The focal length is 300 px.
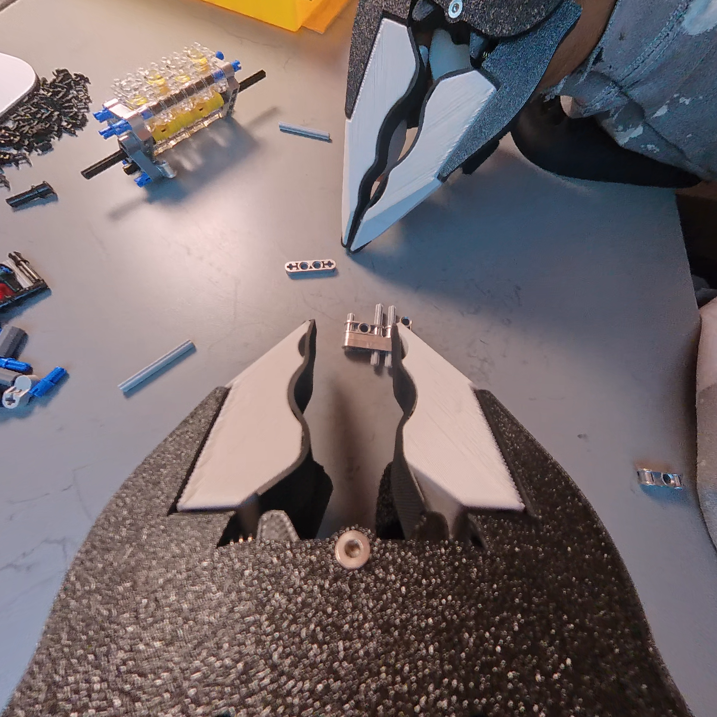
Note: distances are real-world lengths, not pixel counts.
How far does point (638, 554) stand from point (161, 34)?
501mm

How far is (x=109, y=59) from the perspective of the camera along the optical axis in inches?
9.42

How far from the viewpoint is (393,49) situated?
14.2 cm

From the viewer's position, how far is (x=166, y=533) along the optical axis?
0.190ft

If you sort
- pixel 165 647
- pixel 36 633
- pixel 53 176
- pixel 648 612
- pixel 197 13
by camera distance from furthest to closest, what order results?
pixel 197 13
pixel 53 176
pixel 648 612
pixel 36 633
pixel 165 647

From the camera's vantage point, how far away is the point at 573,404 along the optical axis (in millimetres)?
178

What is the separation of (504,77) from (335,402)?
168mm

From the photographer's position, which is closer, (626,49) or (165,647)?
(165,647)

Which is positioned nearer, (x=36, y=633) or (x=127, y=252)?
(x=36, y=633)

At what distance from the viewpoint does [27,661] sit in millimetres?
113

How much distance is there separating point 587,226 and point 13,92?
1.400ft

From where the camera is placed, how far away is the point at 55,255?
0.174 m

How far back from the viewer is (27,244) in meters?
0.175

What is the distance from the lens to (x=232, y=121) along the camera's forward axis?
23.2 centimetres

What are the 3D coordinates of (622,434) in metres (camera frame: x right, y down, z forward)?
(0.153, 0.044, 0.175)

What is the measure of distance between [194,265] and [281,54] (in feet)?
0.766

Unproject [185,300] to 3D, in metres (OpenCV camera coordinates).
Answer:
(-0.100, -0.034, 0.174)
